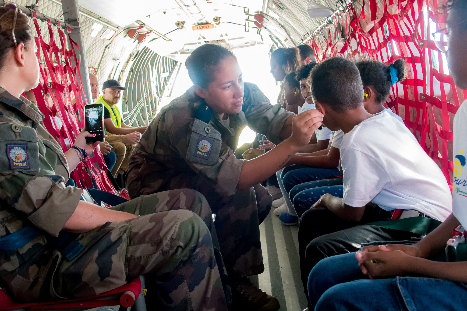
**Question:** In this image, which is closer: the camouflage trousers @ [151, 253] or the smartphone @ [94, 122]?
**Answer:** The camouflage trousers is closer to the camera.

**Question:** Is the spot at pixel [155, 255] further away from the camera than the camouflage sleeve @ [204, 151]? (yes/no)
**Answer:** no

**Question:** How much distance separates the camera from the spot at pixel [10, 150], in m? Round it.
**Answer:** Roughly 0.85 m.

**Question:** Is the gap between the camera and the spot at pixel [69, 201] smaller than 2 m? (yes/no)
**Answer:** yes

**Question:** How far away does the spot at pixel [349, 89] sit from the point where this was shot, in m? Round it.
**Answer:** 1.14 m from the camera.

